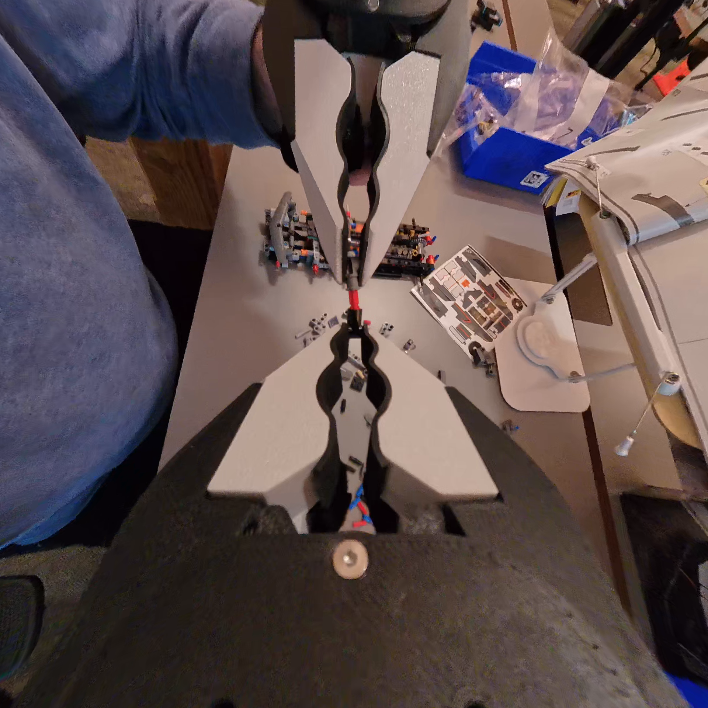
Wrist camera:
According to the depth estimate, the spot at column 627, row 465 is forty-seven centimetres from the camera.
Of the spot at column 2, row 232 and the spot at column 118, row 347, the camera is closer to the spot at column 2, row 232.
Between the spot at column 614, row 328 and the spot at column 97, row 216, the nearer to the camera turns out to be the spot at column 97, row 216.
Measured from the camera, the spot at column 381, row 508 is thirty-five centimetres away.
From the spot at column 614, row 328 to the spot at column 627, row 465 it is twenty-four centimetres.
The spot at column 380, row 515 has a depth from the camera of thirty-five centimetres.
